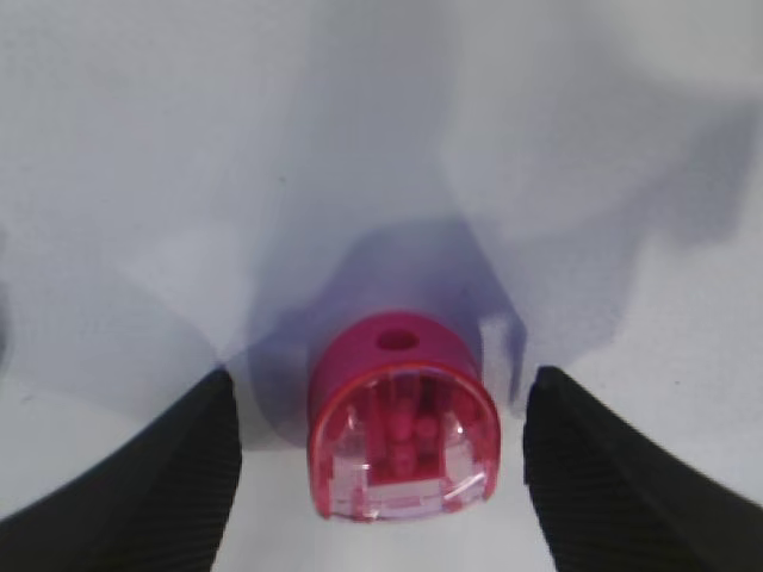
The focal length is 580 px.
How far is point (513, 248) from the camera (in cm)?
11.2
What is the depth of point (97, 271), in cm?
10.5
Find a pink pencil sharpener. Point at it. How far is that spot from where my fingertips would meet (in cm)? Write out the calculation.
Where the fingertips would meet: pixel (378, 385), depth ≈ 12.1 cm
Pink pencil sharpener: pixel (407, 428), depth ≈ 10.9 cm
Forward = object depth − fingertip depth = 10.9 − 12.1 = -1.2 cm
Right of the fingertips ≈ 0.5 cm
Down from the fingertips ≈ 0.5 cm
Straight-line distance = √(forward² + right² + down²) = √((-1.2)² + 0.5² + 0.5²) = 1.4 cm
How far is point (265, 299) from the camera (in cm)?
11.1
